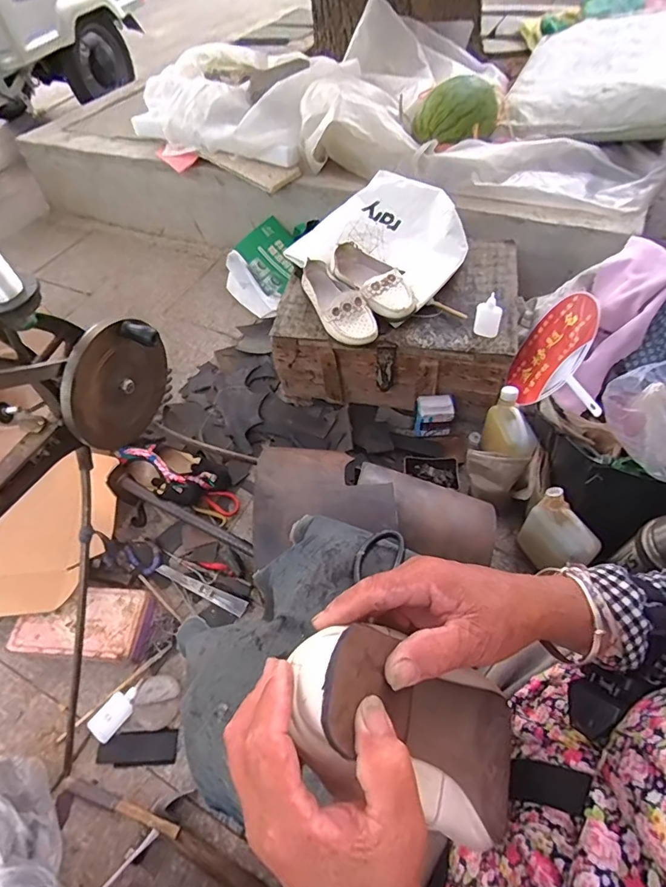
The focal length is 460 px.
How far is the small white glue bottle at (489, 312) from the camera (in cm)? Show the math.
Edges: (493, 292), (483, 338)
Real size ≈ 8.3 cm
Apparent size = √((493 − 483)² + (338 − 292)²) = 47 px
Distance = focal length × real size / apparent size = 460 × 8.3 / 47 = 81.2 cm
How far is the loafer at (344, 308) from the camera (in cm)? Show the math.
Edges: (308, 260), (362, 346)
Real size ≈ 19.8 cm
Apparent size = √((362 − 308)² + (346 − 260)²) = 102 px
Distance = focal length × real size / apparent size = 460 × 19.8 / 102 = 89.3 cm
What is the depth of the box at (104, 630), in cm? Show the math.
Edges: (16, 620), (152, 626)
Real size ≈ 24.4 cm
Apparent size = √((152 − 16)² + (626 − 620)²) = 136 px
Distance = focal length × real size / apparent size = 460 × 24.4 / 136 = 82.5 cm
